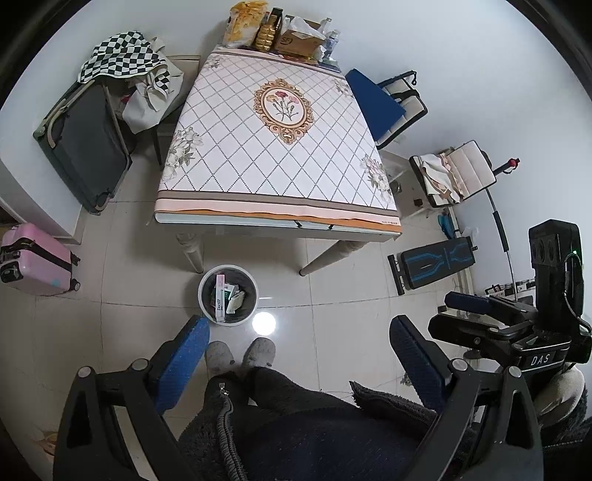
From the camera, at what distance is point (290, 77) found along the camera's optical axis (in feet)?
2.419

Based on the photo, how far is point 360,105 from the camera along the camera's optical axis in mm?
1168

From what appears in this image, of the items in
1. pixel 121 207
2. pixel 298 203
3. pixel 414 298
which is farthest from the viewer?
pixel 414 298

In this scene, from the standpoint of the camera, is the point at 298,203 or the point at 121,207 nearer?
the point at 298,203

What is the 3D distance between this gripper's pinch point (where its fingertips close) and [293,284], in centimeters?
111.2

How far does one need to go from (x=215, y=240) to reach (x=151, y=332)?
0.587 meters

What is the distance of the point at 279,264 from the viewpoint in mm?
1241

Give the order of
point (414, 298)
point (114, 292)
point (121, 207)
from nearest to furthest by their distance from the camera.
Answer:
point (114, 292) < point (121, 207) < point (414, 298)

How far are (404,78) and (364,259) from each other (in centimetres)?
127.6

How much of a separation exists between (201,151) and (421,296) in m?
1.744

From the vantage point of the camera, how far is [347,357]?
3.963 feet

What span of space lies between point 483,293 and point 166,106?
2878mm

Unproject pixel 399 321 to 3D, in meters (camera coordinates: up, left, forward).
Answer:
(-0.035, -0.049, 0.102)

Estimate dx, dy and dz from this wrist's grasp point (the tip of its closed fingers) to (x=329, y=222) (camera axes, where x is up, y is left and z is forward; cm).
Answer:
(10.6, -7.4, 42.6)

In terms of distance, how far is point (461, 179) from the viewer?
1.463 metres

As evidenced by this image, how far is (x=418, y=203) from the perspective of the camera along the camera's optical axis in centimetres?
193.8

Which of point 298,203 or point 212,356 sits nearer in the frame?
point 298,203

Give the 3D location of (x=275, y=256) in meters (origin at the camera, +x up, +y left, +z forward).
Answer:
(-0.024, 0.132, 1.248)

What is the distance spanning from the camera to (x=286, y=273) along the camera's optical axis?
1239 millimetres

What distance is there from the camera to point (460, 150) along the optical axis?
56.39 inches

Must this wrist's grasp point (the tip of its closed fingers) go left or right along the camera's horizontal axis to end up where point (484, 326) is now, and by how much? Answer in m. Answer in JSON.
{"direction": "right", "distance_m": 0.125}

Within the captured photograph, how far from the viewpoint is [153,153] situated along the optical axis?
1.159m

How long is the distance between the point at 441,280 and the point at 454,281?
0.257 meters

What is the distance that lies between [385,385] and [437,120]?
205.5 centimetres

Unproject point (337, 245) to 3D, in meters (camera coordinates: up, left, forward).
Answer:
(0.023, -0.146, 0.869)

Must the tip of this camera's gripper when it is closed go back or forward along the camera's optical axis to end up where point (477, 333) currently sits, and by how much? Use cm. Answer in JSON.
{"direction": "back", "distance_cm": 2.3}

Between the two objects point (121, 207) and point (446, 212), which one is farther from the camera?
point (446, 212)
